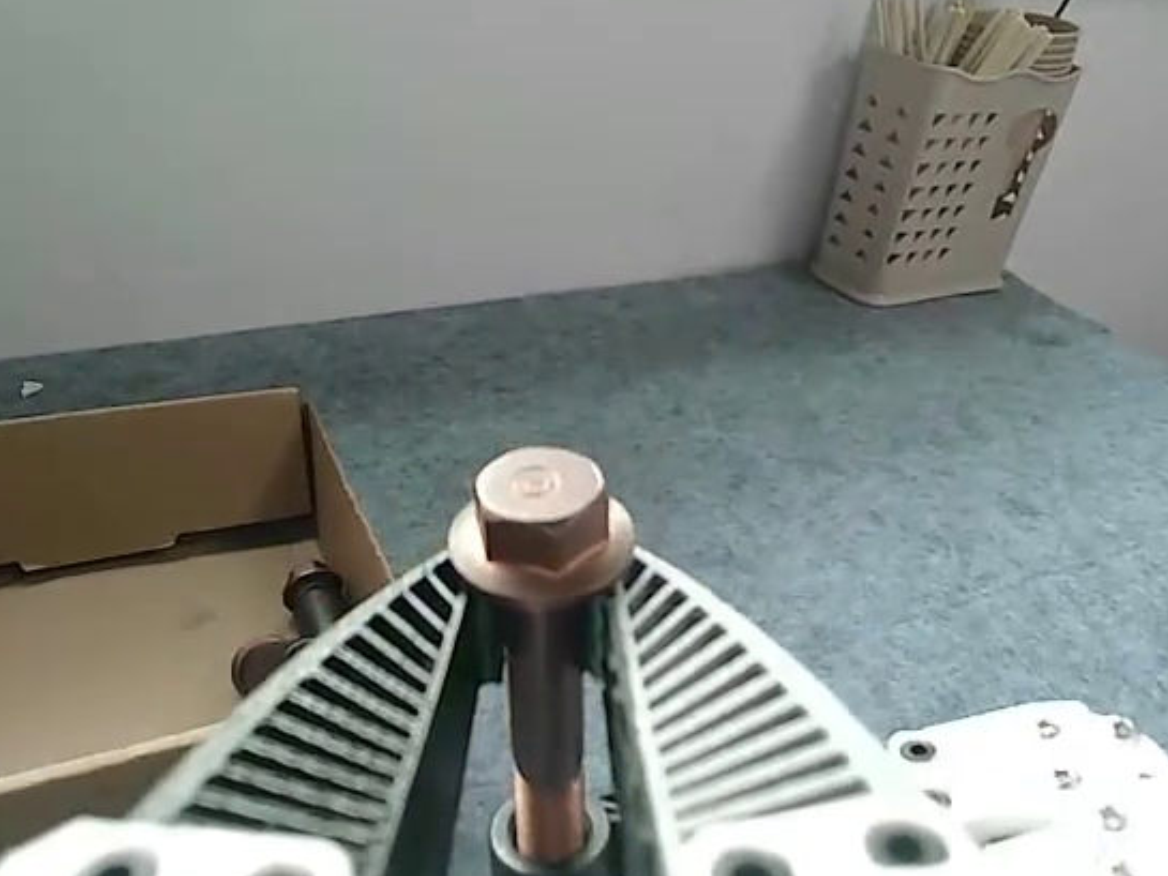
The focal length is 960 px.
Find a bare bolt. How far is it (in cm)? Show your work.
Location: (543, 493)
Opposite edges: (476, 511), (607, 511)
Apparent span = 607 - 476 = 131 px
Actual span ≈ 1.4 cm
Depth = focal length × actual span / apparent span = 960 × 1.4 / 131 = 10.3 cm
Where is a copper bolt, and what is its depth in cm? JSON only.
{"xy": [543, 540], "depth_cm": 10.2}
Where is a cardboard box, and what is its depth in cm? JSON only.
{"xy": [86, 562], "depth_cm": 34.3}
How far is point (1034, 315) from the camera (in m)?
0.68
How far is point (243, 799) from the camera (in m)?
0.08
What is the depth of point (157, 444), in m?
0.34
